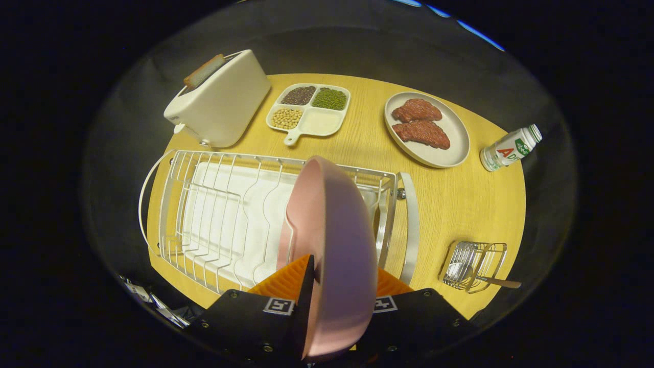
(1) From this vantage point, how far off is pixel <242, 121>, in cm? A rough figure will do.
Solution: It's about 27 centimeters away.
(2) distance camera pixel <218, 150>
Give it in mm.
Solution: Its depth is about 287 millimeters.
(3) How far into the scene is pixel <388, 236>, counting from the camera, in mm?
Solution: Pixel <388, 236> sits about 171 millimeters away.
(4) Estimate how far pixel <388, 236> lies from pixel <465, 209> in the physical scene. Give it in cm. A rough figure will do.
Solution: Somewhere around 20 centimeters.
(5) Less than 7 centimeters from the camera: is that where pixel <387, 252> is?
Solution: No.
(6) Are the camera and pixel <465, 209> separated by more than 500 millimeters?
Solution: No.
